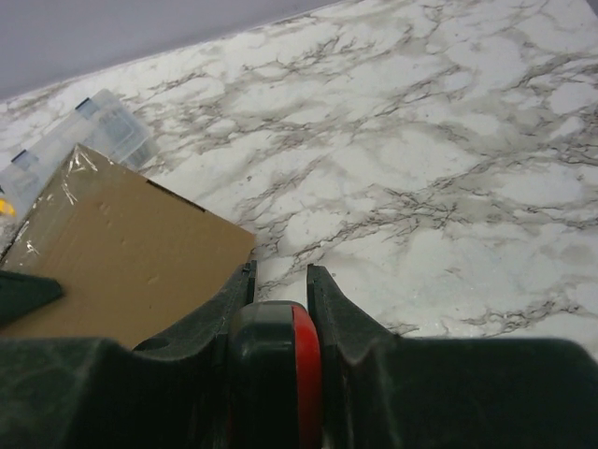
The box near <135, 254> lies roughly 20.2 centimeters from the fingertips.
